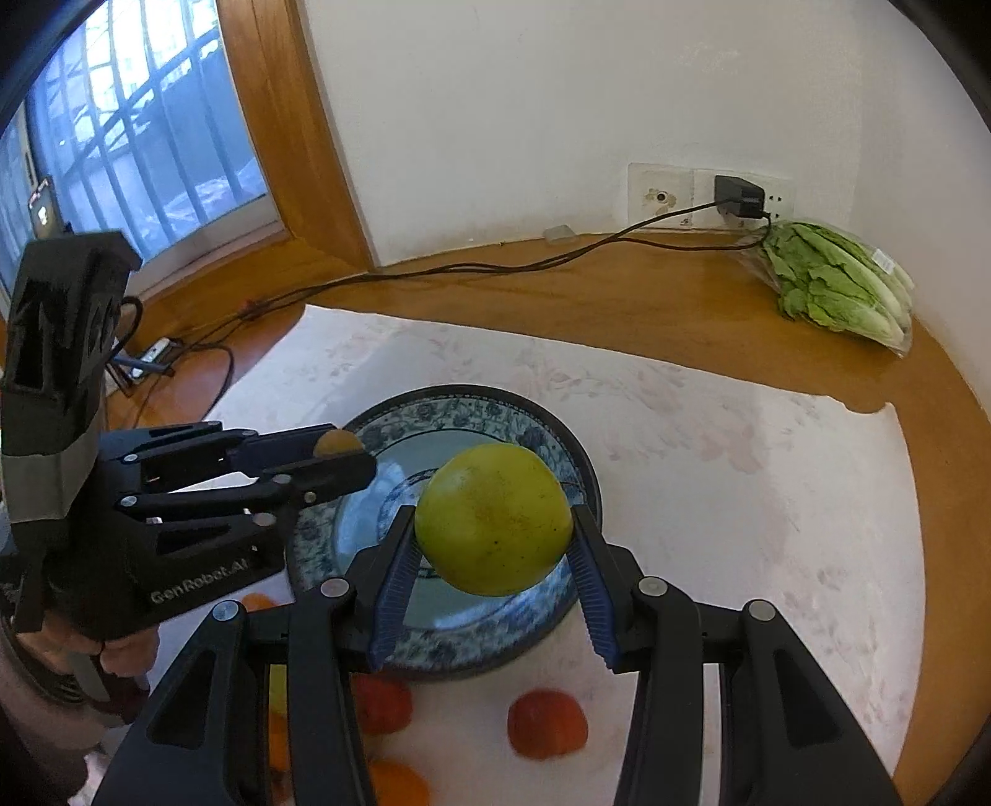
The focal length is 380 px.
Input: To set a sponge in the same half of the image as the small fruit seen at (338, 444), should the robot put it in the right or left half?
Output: left
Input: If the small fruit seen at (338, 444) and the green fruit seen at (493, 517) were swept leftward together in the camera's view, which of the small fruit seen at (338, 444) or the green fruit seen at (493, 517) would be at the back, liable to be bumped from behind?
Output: the green fruit
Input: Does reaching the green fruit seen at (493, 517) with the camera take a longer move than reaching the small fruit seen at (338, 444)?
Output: no
